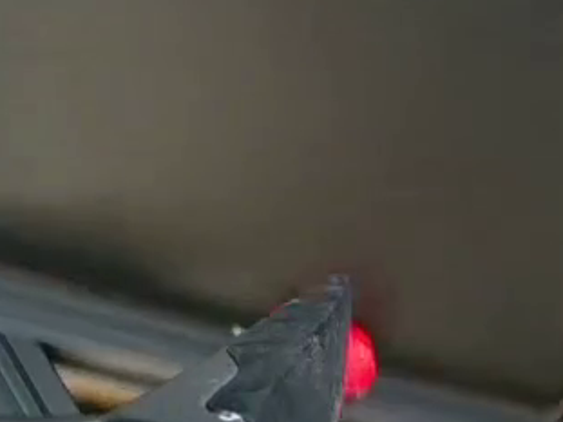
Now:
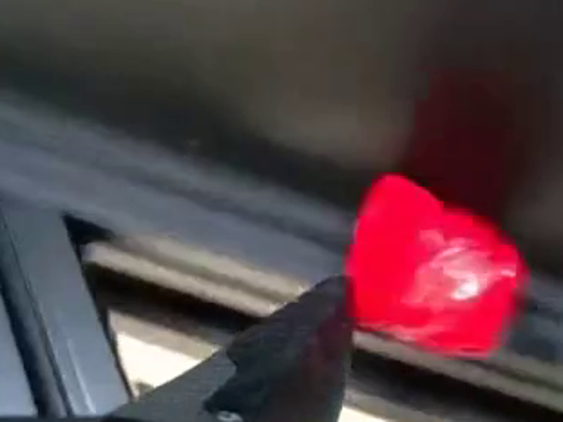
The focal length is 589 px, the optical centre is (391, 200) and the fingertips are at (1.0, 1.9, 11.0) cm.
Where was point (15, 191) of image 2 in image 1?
[1, 328]
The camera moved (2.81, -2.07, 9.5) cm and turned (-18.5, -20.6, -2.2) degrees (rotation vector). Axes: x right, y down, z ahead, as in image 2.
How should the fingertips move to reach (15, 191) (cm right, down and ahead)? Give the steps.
Same point in image 1: (1, 328)
Lens distortion: small
With the camera's turn undone = (1, 328) rotated by (18.5, 20.6, 2.2) degrees = (259, 120)
Parallax in x = 259 - 15 = 244 px
Pixels from centre = 259 - 391 = -132 px
Depth = (focal length * move right - pixels from centre * move ahead) / parallax = (589 * 2.81 - (-132) * 9.5) / 244 = (1655.09 - (-1254)) / 244 = 2909.09 / 244 = 11.9 cm
Right of the camera = (x - centre x) * depth / focal length = (15 - 391) * 11.9 / 589 = -7.6 cm
Down from the camera = (y - centre y) * depth / focal length = (191 - 200) * 11.9 / 589 = -0.2 cm
Offset = (right, down, depth) - fingertips = (-7.6, -0.2, 11.9) - (1.0, 1.9, 11.0) = (-8.6, -2.1, 0.9) cm
Is that point where the fingertips would close? no
